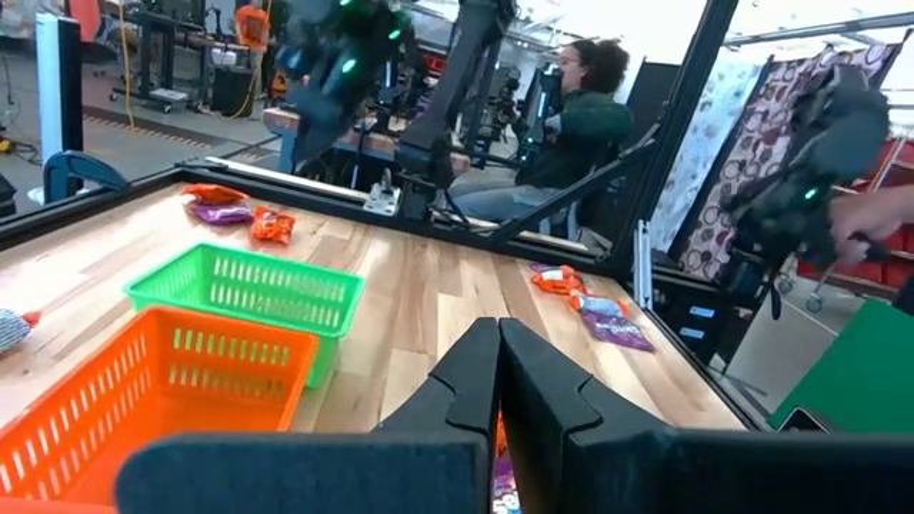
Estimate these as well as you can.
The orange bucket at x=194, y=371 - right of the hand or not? No
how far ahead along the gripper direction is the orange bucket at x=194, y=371 Roughly 17.1cm.
